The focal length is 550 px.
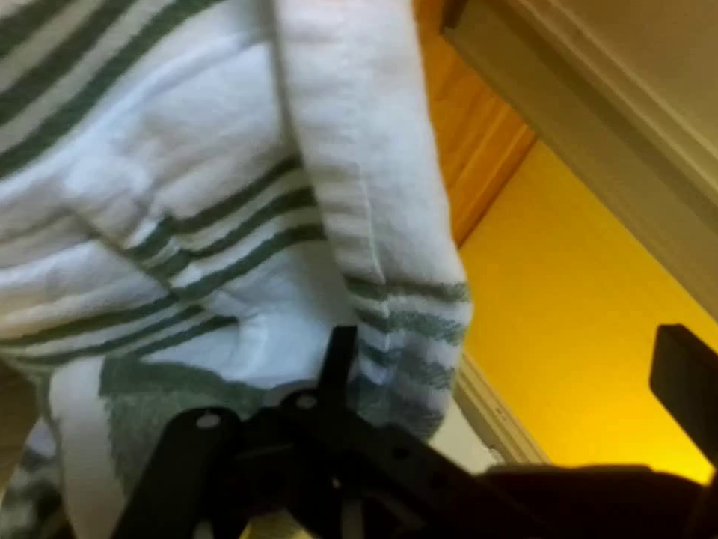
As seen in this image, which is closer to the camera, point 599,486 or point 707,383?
point 599,486

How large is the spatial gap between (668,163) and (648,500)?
137.4 centimetres

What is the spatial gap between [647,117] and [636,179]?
159mm

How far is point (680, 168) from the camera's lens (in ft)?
3.88

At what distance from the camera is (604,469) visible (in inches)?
3.64

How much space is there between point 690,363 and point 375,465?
94 millimetres

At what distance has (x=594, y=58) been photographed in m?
1.29

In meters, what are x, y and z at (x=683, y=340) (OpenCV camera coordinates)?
(0.086, 0.019, 0.139)

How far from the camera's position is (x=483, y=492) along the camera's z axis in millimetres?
78

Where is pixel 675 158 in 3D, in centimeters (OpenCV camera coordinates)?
(71.3, -25.1, 118.3)

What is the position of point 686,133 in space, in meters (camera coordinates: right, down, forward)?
(0.728, -0.302, 1.165)

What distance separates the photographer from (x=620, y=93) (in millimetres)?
1256

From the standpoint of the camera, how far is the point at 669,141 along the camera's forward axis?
3.906ft

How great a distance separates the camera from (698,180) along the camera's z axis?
115.2cm

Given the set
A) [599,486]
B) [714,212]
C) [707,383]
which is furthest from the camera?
[714,212]

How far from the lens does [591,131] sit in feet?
4.50

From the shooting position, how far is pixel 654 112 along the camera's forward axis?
1211 mm

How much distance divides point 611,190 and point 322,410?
1443 millimetres

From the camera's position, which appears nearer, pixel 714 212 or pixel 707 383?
pixel 707 383

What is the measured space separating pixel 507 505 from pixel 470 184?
230.3 centimetres

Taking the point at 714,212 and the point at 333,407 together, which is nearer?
the point at 333,407

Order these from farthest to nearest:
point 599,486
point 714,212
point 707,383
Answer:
point 714,212 → point 707,383 → point 599,486
